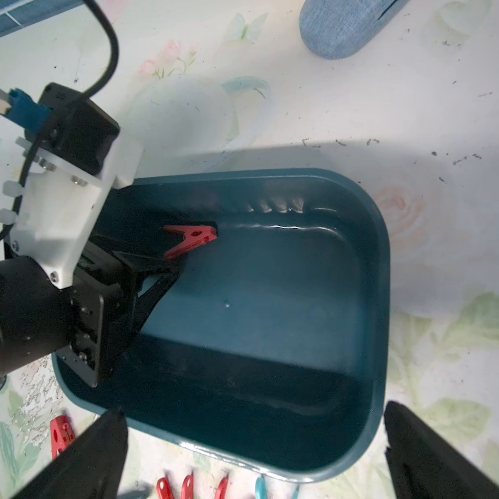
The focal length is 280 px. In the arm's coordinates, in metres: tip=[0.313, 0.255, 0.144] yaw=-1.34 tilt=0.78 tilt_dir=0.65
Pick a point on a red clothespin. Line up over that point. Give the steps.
Red clothespin: pixel (200, 234)
Spot straight below the gripper: (312, 371)
Offset right in the image ≈ -0.093 m
Offset up in the image ≈ 0.105 m
Image right, in the arm's axes = (cos(yaw), sin(yaw)) = (cos(-1.34), sin(-1.34)) = (0.229, -0.973)
Image up, in the arm's axes = (-sin(yaw), cos(yaw)) = (0.973, 0.229)
Move = offset right · image right + offset up · image up = -0.093 · (0.229, -0.973) + 0.105 · (0.973, 0.229) = (0.081, 0.115) m
Goal = tip + move = (0.313, 0.255) + (0.081, 0.115) = (0.394, 0.370) m
Distance to move = √(0.081² + 0.115²) = 0.141 m
Lined up before the move (within 0.02 m)? 0.141 ≥ 0.02, so no
